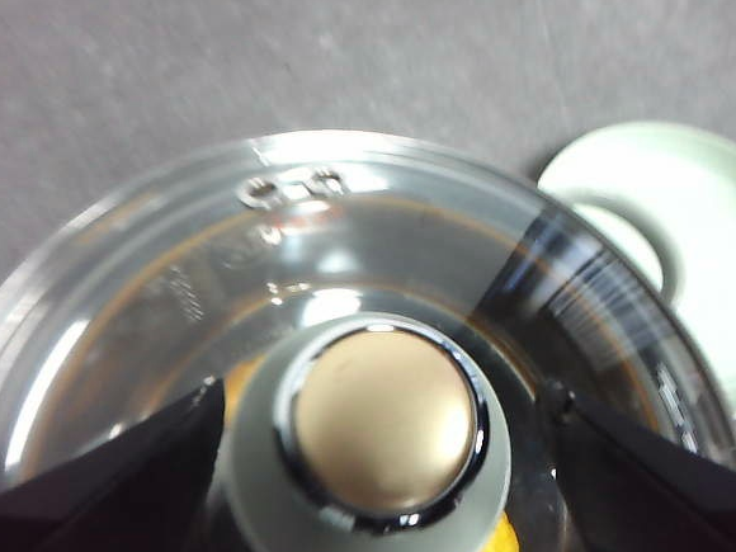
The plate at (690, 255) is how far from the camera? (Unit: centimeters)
37.1 centimeters
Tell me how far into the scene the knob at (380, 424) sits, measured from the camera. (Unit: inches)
4.8 inches
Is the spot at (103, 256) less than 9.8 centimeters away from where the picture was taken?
nope
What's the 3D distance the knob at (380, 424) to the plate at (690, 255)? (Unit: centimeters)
32.7 centimeters
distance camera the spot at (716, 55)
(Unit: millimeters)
463 millimeters
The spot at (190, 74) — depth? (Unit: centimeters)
41.6 centimeters
